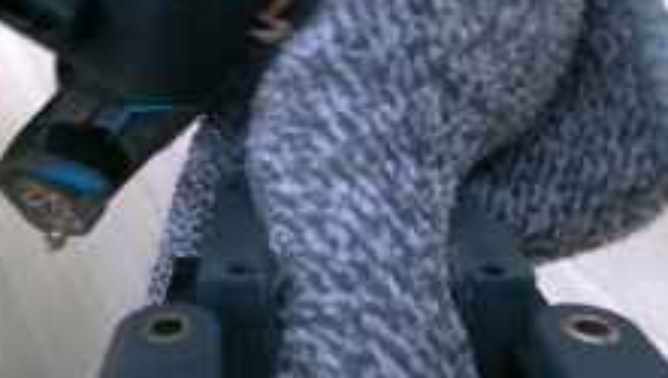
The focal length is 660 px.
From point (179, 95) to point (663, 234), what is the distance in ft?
0.535

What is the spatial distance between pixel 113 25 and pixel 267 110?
24mm

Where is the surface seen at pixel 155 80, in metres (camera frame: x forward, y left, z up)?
(0.088, 0.025, 0.015)

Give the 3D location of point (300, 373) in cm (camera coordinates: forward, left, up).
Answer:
(7.0, 0.4, -2.0)

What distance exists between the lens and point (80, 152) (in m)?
0.120

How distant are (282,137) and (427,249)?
21 mm

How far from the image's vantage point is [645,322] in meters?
0.186

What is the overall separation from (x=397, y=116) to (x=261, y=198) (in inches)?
0.76

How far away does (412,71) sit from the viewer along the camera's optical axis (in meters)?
0.081

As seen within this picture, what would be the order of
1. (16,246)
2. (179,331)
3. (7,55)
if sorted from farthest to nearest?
(7,55) → (16,246) → (179,331)

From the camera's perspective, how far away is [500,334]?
76 millimetres

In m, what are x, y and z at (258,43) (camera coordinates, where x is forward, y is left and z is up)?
(0.091, 0.011, 0.020)

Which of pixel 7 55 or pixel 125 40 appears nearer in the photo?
pixel 125 40

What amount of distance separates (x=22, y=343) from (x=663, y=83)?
20.4 cm

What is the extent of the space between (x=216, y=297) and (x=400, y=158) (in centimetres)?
2.7

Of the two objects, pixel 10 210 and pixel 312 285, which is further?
pixel 10 210

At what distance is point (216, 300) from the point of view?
0.232 feet

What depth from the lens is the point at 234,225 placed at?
8.1 cm

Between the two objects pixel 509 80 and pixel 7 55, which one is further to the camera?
pixel 7 55

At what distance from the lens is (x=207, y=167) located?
97 millimetres

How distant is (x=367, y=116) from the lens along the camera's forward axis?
7.9cm

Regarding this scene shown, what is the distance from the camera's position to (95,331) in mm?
212

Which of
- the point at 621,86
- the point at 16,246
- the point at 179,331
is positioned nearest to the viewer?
the point at 179,331
